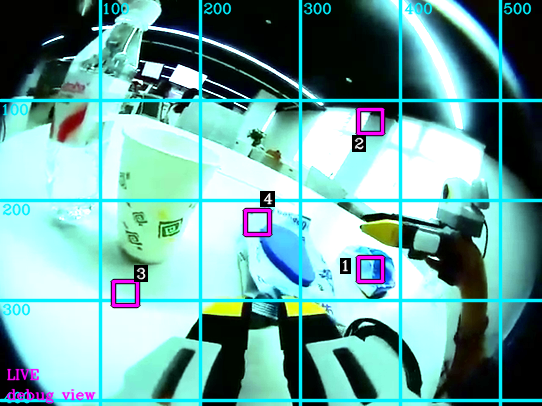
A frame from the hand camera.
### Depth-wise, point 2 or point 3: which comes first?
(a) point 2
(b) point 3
(b) point 3

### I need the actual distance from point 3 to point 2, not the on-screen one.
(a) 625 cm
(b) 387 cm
(b) 387 cm

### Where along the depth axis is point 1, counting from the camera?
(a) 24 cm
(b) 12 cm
(a) 24 cm

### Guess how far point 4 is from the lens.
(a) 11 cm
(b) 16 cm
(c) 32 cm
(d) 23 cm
(d) 23 cm

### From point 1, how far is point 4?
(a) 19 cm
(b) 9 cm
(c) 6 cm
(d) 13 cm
(a) 19 cm

